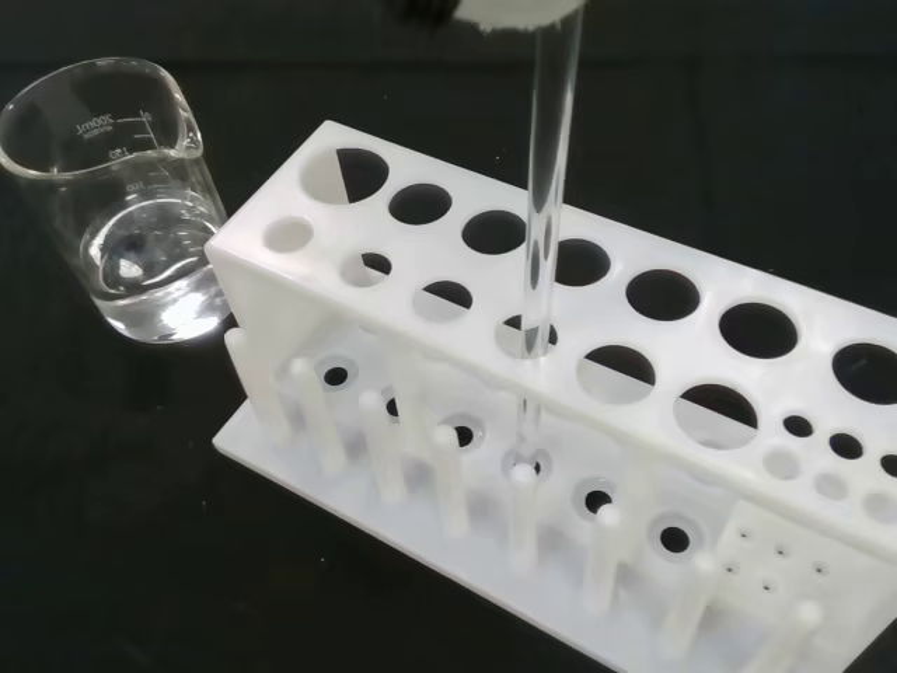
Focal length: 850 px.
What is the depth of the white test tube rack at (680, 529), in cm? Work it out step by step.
Real span ≈ 13.1 cm
Opposite edges: (493, 600), (623, 226)
Span in the image = sqrt((623 - 493)^2 + (600 - 226)^2) = 396 px
Depth = focal length * real span / span in the image = 850 * 13.1 / 396 = 28.1 cm
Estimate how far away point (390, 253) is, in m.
0.27
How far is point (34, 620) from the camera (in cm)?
29.9
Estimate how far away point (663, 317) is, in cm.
35.8
